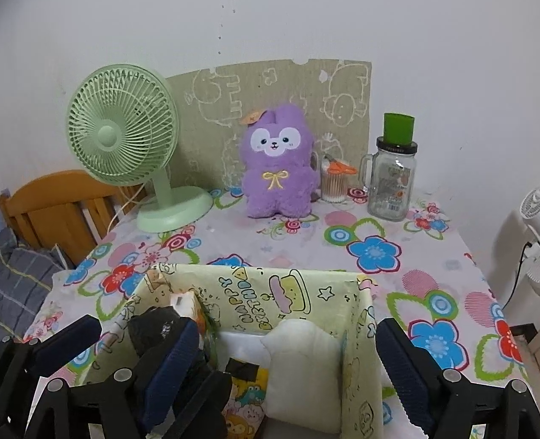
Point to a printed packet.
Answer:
(246,410)

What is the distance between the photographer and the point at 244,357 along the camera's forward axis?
22.8 cm

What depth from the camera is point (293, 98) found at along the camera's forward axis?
1.624ft

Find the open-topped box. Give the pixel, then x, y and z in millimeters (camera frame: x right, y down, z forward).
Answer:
(356, 368), at (57, 99, 147)

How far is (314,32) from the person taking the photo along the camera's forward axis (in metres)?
0.415

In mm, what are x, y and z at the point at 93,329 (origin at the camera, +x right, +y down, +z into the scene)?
(-113, 64, 125)

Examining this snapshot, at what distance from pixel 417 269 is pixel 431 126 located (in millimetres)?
339

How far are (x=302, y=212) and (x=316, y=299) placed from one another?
26.4cm

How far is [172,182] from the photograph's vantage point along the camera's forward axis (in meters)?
0.633

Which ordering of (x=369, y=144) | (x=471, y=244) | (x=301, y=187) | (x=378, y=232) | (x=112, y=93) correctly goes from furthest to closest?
1. (x=471, y=244)
2. (x=369, y=144)
3. (x=301, y=187)
4. (x=378, y=232)
5. (x=112, y=93)

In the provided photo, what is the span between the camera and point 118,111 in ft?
1.049

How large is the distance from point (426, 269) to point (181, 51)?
62.2cm

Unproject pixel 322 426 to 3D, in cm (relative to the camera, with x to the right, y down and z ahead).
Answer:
(3.8, 15.3, 14.7)

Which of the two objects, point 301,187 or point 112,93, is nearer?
point 112,93

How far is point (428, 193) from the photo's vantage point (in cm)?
53.1

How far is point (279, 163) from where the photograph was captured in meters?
0.447

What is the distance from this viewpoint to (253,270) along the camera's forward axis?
21.2cm

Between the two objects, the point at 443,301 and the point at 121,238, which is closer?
the point at 443,301

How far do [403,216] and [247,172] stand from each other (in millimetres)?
293
